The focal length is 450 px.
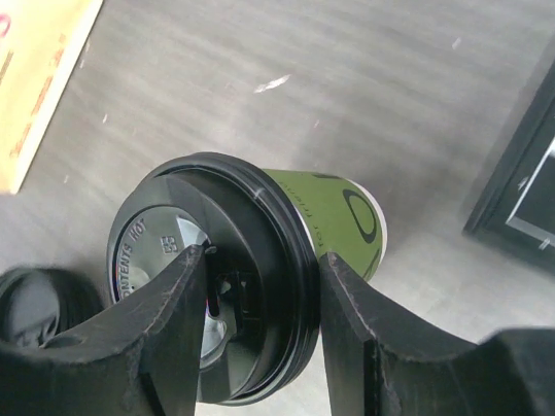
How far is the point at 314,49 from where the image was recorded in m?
0.275

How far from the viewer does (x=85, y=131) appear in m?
0.380

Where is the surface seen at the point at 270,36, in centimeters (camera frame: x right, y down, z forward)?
(-0.5, -11.2, 28.9)

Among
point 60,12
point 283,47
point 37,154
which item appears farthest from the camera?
point 37,154

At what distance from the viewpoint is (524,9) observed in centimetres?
22.0

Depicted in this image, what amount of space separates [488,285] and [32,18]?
362 millimetres

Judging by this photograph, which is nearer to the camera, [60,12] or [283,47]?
[283,47]

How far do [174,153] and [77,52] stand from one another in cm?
13.9

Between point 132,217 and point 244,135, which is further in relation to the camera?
point 244,135

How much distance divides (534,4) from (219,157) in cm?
18.1

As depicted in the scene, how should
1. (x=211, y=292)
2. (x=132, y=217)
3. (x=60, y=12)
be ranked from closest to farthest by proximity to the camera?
(x=211, y=292) < (x=132, y=217) < (x=60, y=12)

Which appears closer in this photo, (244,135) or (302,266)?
(302,266)

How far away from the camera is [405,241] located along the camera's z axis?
0.254m

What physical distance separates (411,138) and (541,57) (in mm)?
72

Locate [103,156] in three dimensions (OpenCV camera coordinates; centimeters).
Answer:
(-14.6, -4.4, 37.1)

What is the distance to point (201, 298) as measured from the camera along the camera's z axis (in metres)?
0.101

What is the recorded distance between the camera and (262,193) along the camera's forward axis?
13.6 centimetres

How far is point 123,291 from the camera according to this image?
16.3cm

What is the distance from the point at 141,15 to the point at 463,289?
0.300 metres

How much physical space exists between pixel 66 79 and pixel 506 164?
35.5 cm

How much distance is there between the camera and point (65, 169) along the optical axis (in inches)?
15.59

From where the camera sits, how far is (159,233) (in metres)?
0.149

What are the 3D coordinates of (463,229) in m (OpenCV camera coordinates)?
(0.092, 0.010, 0.221)
